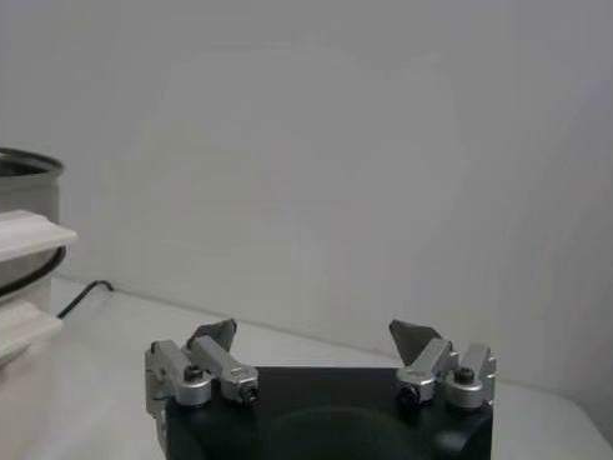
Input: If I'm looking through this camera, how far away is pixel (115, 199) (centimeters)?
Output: 60.5cm
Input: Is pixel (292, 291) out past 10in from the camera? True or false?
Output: true
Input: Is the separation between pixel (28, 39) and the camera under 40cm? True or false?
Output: false
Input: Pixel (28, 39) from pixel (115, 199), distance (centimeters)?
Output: 27.3cm
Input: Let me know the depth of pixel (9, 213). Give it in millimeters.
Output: 243mm
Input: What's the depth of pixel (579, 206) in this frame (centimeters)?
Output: 47.4cm
